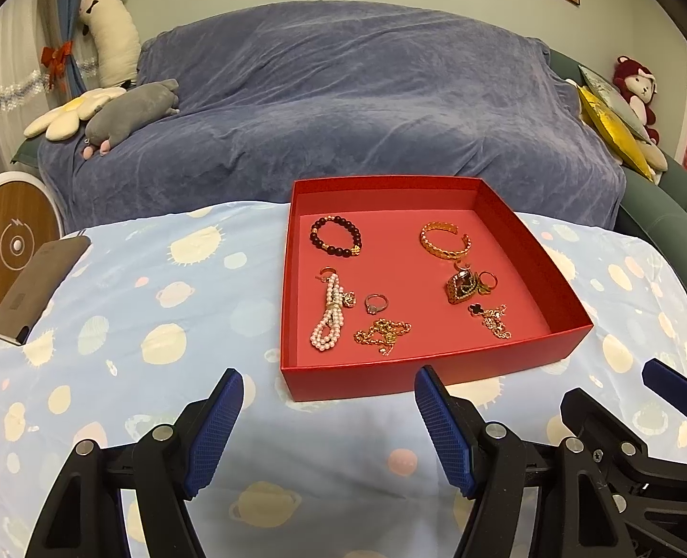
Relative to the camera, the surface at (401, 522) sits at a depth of 13.1 centimetres.
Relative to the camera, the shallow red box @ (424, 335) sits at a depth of 23.4 centimetres.
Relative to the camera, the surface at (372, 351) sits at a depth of 22.3 centimetres.
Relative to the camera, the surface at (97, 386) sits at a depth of 18.1 centimetres.
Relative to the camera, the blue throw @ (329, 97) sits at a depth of 88.4 centimetres.
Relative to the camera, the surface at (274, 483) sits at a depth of 14.8 centimetres.
